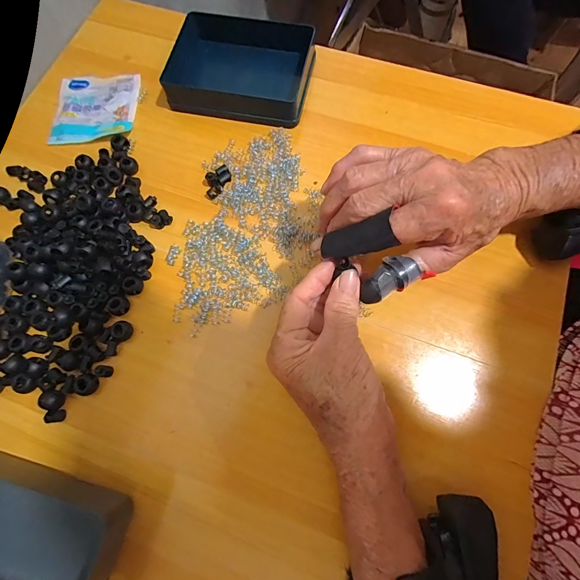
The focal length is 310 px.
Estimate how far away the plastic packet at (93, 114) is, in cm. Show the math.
Opposite edges: (56, 109), (136, 109)
True size: about 9.0 cm
Size in pixels = 136 - 56 = 80 px
Distance = focal length * true size / size in pixels = 310 * 9.0 / 80 = 34.9 cm
